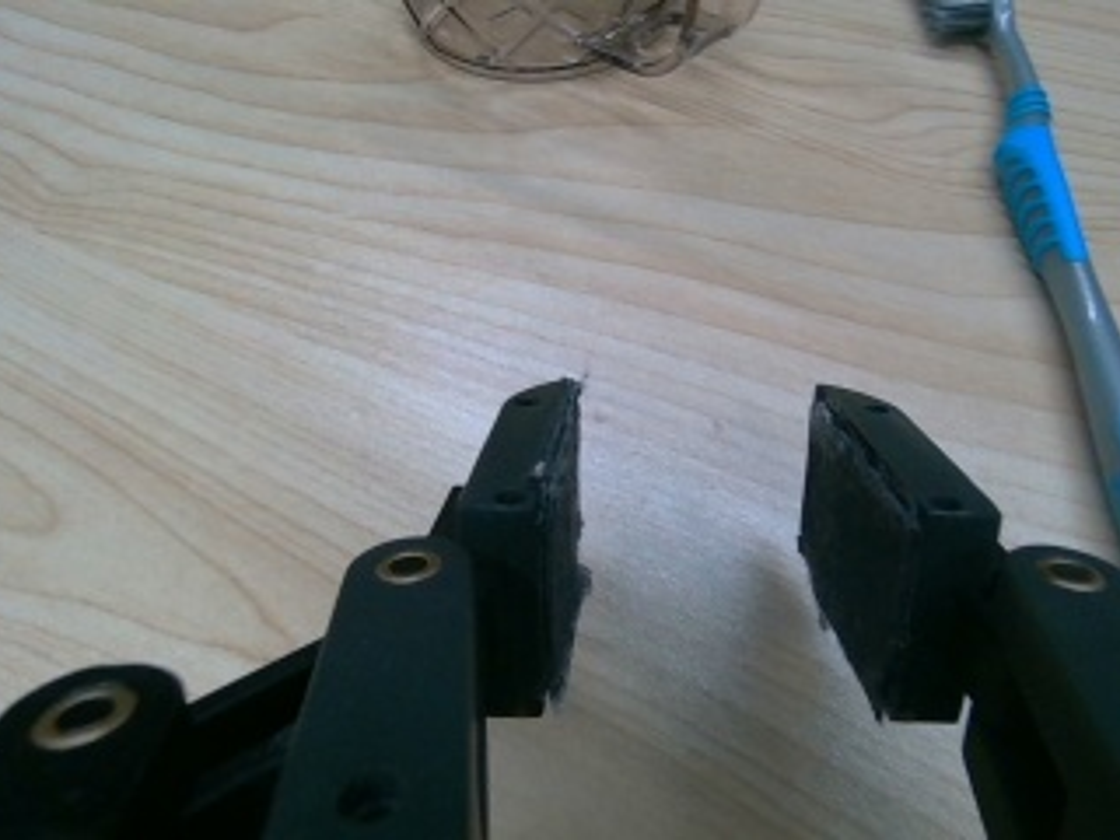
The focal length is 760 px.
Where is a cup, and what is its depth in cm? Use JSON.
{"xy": [512, 40], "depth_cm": 17.1}
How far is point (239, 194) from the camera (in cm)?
16.1
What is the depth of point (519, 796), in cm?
10.3
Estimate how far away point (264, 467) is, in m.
0.128
